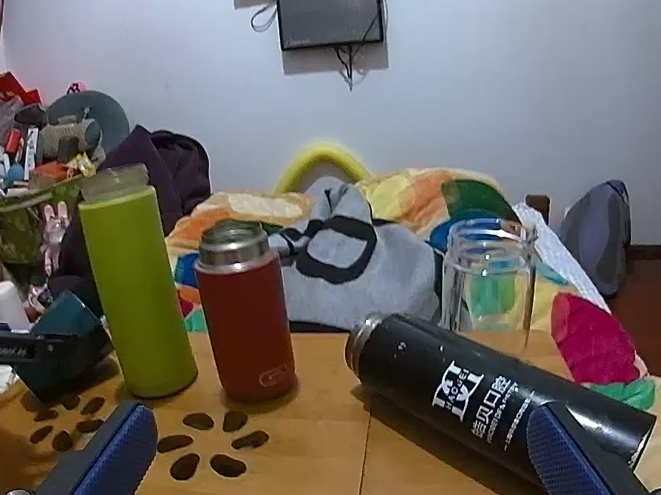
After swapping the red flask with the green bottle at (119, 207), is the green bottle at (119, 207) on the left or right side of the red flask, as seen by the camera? Right
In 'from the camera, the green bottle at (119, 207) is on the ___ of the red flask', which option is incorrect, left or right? Right
